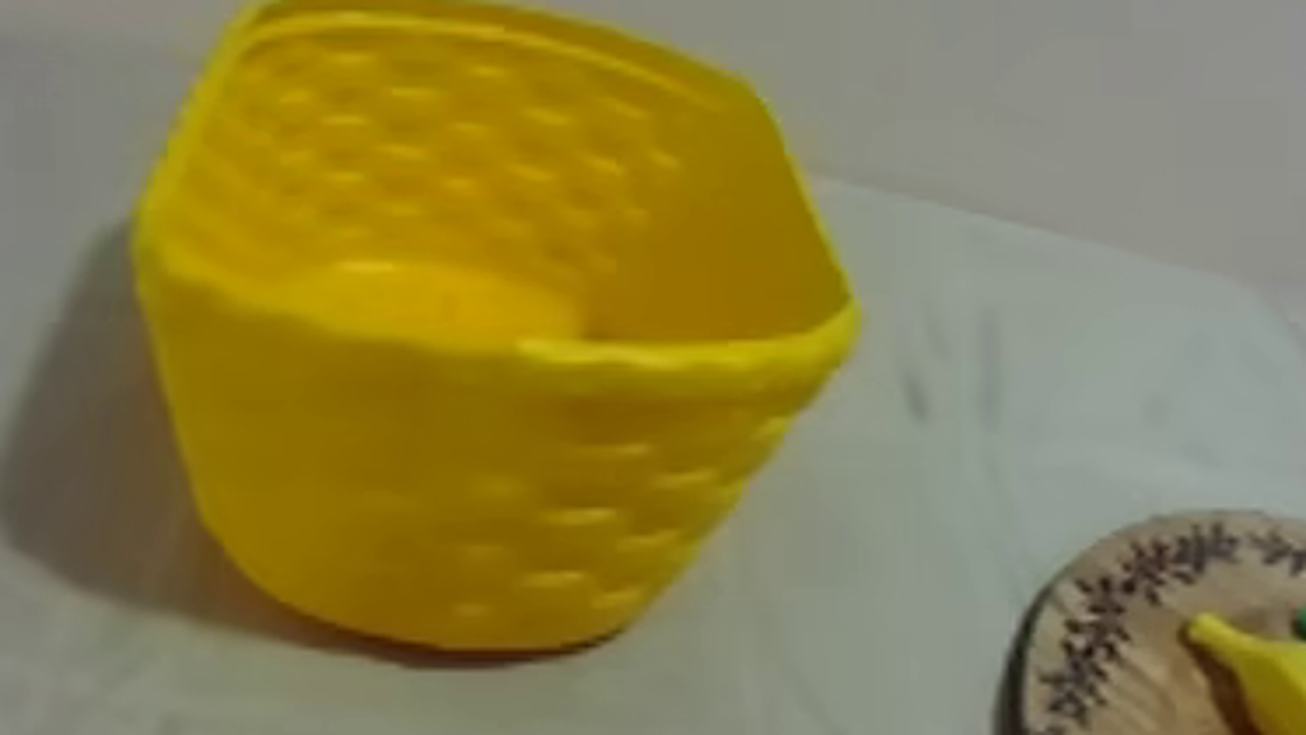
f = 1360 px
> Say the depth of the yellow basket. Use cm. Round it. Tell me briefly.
The z-distance from the camera to the yellow basket is 31 cm.
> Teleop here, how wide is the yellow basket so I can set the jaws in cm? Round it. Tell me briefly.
The physical width of the yellow basket comes out to 17 cm.
